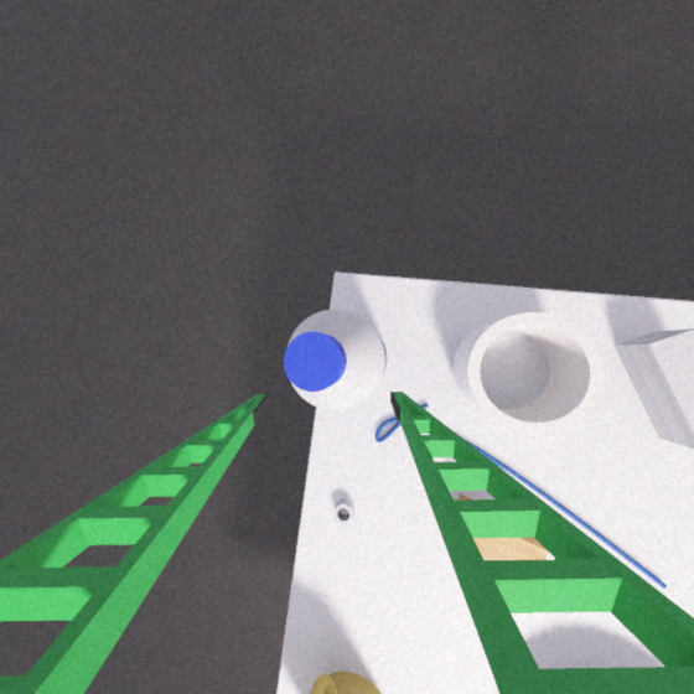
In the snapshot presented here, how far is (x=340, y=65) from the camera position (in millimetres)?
956

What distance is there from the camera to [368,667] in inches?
9.97

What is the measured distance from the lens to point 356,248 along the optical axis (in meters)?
0.926

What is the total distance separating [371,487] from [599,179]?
3.819 feet

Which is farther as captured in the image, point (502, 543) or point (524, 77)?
point (524, 77)

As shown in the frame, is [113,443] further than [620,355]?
Yes

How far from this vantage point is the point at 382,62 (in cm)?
92.6

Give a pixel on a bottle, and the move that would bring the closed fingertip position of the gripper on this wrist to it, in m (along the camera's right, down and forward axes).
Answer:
(326, 360), offset (-0.001, -0.019, 0.000)

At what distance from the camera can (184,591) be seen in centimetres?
102.1

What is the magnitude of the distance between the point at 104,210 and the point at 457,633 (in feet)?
5.850

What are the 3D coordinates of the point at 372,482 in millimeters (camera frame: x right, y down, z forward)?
(26, 141, 257)

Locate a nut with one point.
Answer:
(341,516)

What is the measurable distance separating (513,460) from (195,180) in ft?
4.666

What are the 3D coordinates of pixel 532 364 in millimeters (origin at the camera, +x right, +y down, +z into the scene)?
(175, 17, 233)

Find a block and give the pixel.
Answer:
[664, 381]

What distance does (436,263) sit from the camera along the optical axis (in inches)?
34.33

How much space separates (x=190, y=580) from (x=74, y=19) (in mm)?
2667

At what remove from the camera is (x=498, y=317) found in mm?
239

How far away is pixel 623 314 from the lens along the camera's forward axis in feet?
0.724

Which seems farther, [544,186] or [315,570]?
[544,186]
